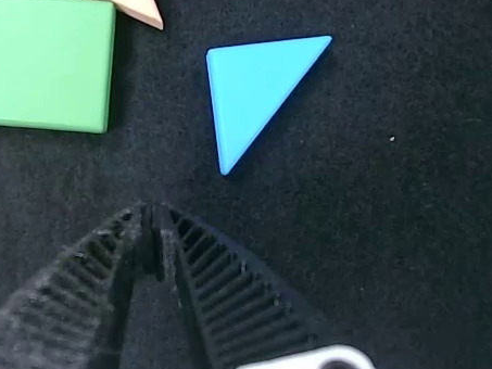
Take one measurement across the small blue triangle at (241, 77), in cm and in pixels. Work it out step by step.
Actual size: about 2.5 cm
Edges: (207, 51), (278, 107)
Apparent size = sqrt((278 - 207)^2 + (107 - 51)^2) = 90 px
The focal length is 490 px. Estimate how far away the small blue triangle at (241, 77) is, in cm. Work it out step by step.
Distance from the camera = focal length * actual size / apparent size = 490 * 2.5 / 90 = 13.6 cm
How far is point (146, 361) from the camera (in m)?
0.14
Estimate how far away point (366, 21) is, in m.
0.14
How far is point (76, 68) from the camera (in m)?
0.14
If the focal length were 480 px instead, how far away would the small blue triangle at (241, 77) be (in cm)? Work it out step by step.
Distance from the camera = focal length * actual size / apparent size = 480 * 2.5 / 90 = 13.3 cm
